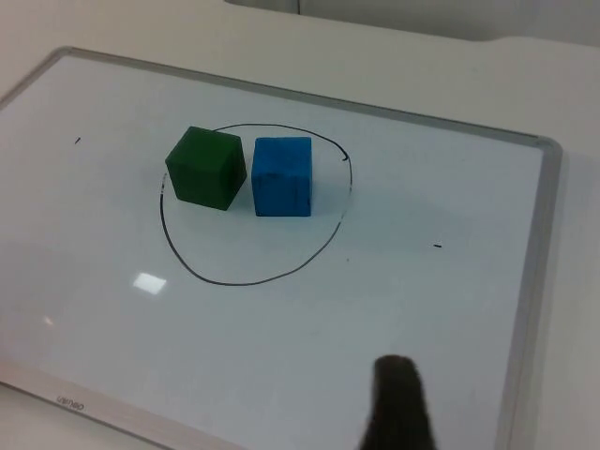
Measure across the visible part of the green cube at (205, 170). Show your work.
Real size ≈ 6.6 cm
Endpoints: (198, 203), (214, 131)
Apparent size = sqrt((214 - 198)^2 + (203 - 131)^2) = 74 px
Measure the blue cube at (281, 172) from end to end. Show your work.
Real size ≈ 6.8 cm
Endpoints: (281, 138), (281, 216)
Apparent size = 216 - 138 = 78 px
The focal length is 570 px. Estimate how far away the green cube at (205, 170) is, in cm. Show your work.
Distance = focal length * real size / apparent size = 570 * 6.6 / 74 = 50.8 cm
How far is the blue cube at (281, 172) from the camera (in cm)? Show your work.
Distance = focal length * real size / apparent size = 570 * 6.8 / 78 = 49.7 cm
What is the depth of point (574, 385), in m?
0.404
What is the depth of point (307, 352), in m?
0.424
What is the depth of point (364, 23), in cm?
77.7
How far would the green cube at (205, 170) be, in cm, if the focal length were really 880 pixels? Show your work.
Distance = focal length * real size / apparent size = 880 * 6.6 / 74 = 78.5 cm
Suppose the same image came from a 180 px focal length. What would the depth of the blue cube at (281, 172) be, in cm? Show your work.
Distance = focal length * real size / apparent size = 180 * 6.8 / 78 = 15.7 cm
